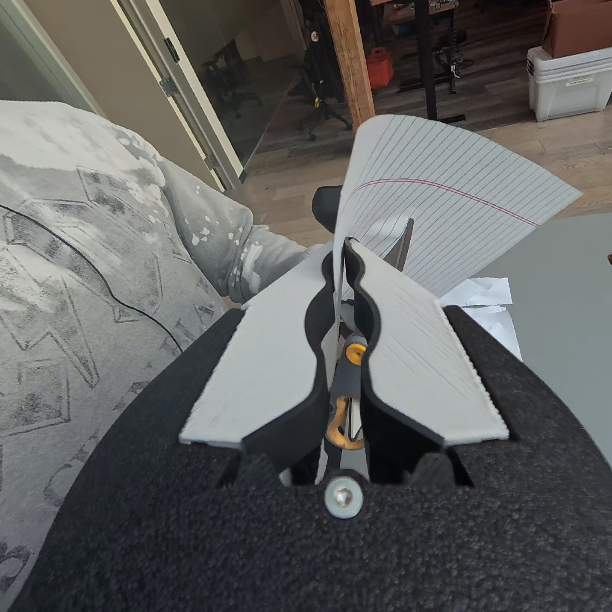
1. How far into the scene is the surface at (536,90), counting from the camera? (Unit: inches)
87.7
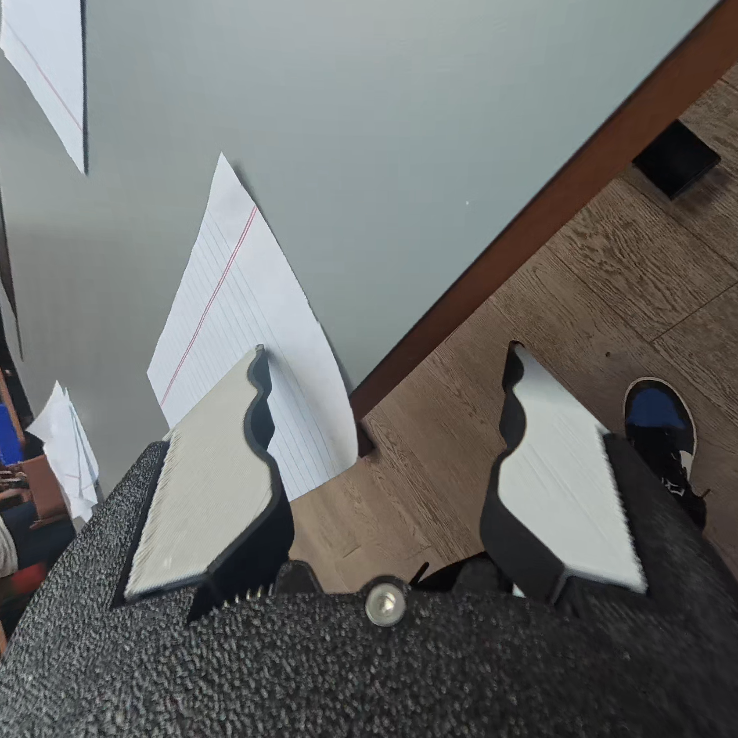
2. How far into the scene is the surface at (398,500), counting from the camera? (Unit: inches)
46.2
